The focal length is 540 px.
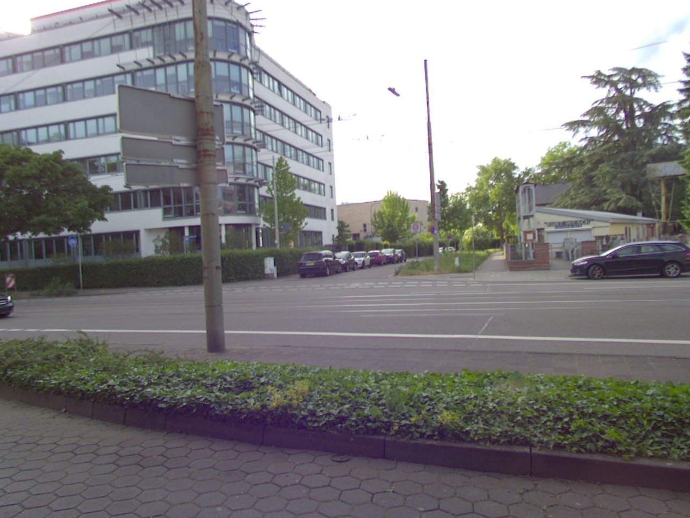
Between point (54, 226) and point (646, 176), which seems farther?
point (646, 176)

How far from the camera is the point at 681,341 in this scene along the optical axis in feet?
29.6

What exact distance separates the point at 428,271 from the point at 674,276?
41.2ft

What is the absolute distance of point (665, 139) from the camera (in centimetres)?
7852

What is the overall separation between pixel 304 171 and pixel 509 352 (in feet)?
185

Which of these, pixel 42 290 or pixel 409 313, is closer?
pixel 409 313

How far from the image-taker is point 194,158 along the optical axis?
368 inches

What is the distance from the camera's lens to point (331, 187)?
73.5 metres

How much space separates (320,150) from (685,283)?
54.6 metres

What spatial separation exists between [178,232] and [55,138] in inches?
554

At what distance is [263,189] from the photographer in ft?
169

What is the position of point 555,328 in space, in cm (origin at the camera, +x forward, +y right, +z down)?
(1071, 411, 133)

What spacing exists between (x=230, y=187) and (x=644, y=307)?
389 inches

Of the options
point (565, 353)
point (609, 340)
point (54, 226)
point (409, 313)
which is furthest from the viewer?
point (54, 226)

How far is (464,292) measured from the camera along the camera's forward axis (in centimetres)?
1961

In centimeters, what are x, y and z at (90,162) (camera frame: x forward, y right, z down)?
(4321, -2097, -769)

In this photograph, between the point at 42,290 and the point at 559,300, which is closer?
the point at 559,300

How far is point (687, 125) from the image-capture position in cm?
4093

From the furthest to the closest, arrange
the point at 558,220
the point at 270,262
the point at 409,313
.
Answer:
1. the point at 558,220
2. the point at 270,262
3. the point at 409,313

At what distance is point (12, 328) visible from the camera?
52.1ft

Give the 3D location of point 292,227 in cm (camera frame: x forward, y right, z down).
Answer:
(4102, -412, -234)

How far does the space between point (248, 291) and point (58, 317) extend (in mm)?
10043

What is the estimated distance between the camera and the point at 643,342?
29.8ft
